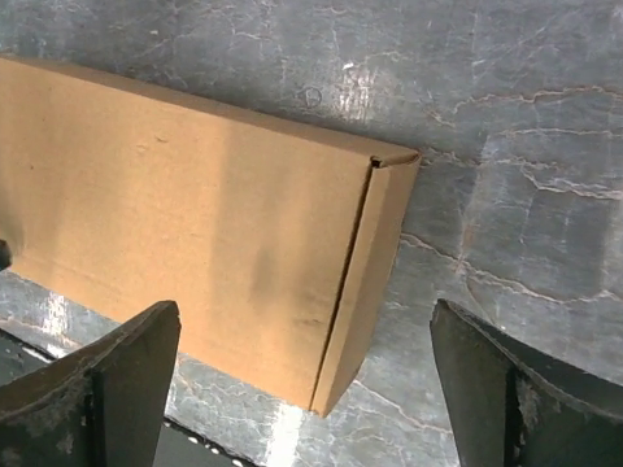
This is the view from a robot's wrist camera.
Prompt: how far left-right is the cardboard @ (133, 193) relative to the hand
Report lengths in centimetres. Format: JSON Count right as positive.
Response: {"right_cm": -6.2}

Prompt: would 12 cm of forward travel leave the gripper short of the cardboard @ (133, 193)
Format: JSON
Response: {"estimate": false}

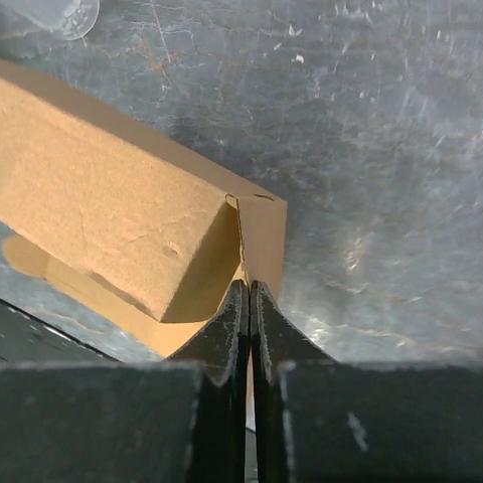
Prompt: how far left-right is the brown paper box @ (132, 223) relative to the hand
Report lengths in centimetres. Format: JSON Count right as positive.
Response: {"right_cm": -4.1}

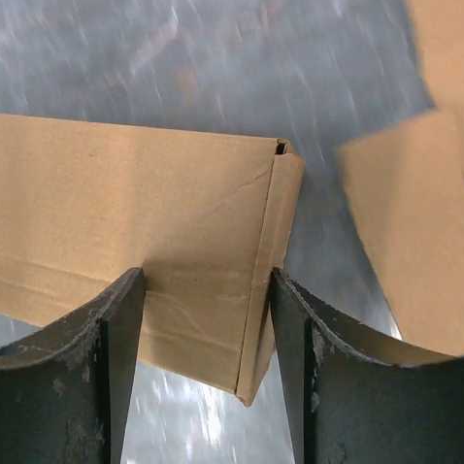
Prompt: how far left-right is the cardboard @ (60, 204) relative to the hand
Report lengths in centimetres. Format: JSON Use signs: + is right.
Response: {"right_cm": -6.2}

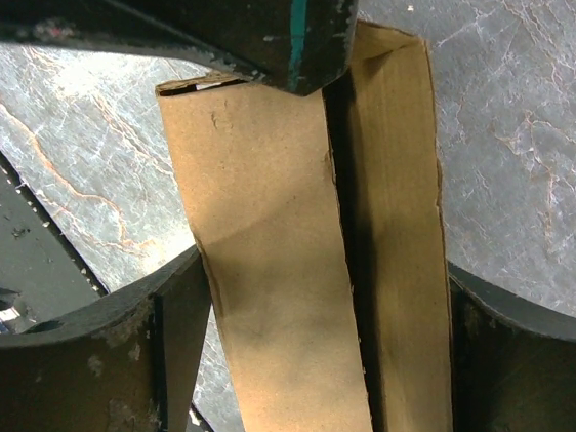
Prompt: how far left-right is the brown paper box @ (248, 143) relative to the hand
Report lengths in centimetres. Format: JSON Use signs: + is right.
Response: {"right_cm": -1.5}

